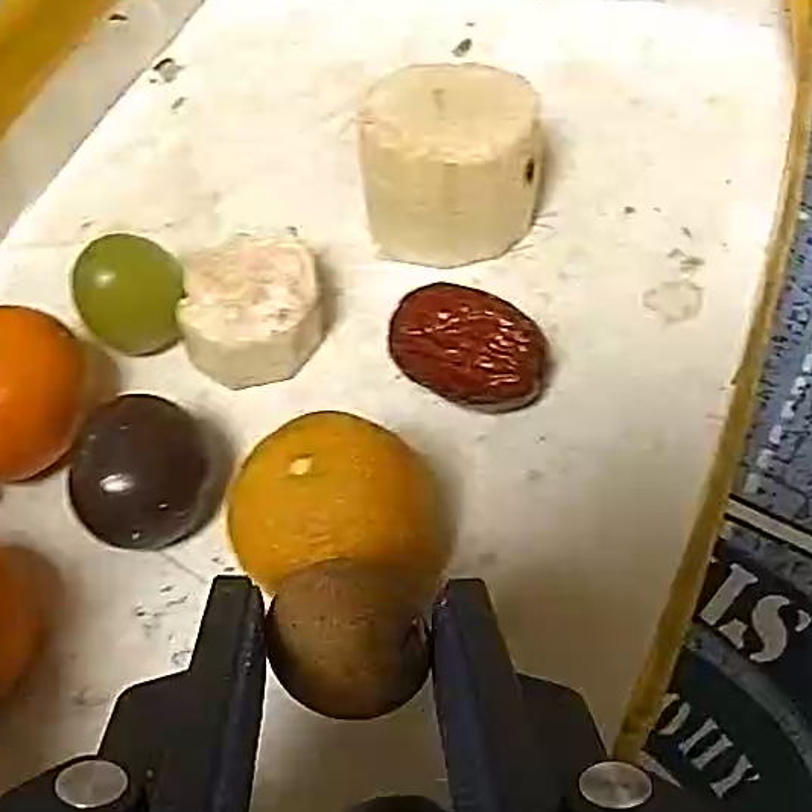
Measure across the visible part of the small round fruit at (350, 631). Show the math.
Actual size ≈ 2.0 cm
Endpoints: (341, 720), (357, 563)
Apparent size = √((357 − 341)² + (720 − 563)²) = 158 px
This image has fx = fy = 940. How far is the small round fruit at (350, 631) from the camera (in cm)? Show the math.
Depth = focal length × actual size ÷ apparent size = 940 × 2.0 ÷ 158 = 11.9 cm
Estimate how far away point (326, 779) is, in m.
0.138
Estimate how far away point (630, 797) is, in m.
0.076
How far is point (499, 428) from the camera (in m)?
0.167
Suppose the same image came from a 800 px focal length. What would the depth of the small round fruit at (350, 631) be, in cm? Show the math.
Depth = focal length × actual size ÷ apparent size = 800 × 2.0 ÷ 158 = 10.1 cm
